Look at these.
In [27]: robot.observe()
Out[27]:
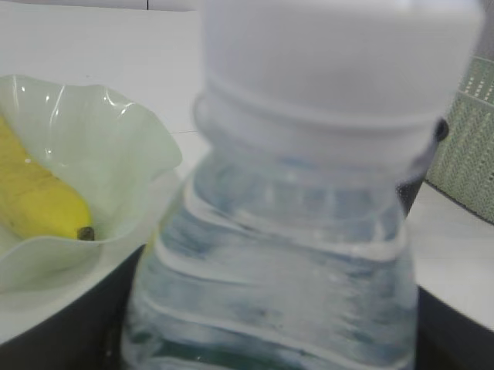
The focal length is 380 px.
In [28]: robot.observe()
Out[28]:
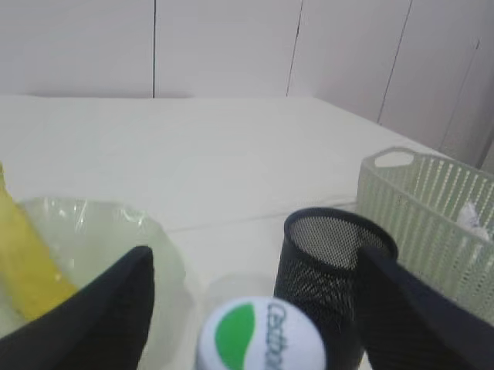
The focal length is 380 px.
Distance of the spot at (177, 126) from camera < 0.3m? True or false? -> false
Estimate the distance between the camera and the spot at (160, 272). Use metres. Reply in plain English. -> Estimated at 0.304m.
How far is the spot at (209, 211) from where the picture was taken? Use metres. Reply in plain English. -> Roughly 0.473m.
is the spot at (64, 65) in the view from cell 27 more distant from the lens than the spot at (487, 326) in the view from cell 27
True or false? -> true
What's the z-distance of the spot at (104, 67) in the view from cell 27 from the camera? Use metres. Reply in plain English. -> Maybe 0.486m.
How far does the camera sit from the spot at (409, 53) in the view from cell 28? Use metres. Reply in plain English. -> That's 1.194m.
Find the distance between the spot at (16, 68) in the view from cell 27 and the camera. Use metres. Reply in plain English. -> Looks like 0.440m.
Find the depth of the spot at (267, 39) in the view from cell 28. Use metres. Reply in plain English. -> The depth is 0.965m.
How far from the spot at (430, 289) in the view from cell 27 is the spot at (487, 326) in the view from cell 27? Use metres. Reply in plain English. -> Around 0.033m.
